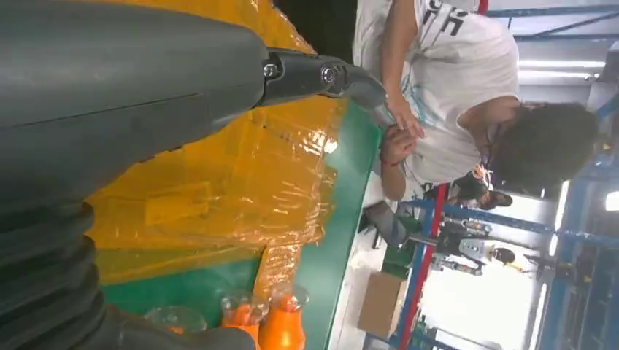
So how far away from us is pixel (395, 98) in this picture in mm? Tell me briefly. In this image, the depth of pixel (395, 98) is roughly 799 millimetres.
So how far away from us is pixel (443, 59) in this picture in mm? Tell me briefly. In this image, the depth of pixel (443, 59) is roughly 764 millimetres.
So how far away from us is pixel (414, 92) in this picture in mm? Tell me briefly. In this image, the depth of pixel (414, 92) is roughly 854 millimetres.
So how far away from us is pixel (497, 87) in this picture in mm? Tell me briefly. In this image, the depth of pixel (497, 87) is roughly 749 millimetres.
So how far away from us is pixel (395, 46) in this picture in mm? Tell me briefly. In this image, the depth of pixel (395, 46) is roughly 759 millimetres.
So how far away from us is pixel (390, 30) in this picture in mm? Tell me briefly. In this image, the depth of pixel (390, 30) is roughly 756 millimetres.
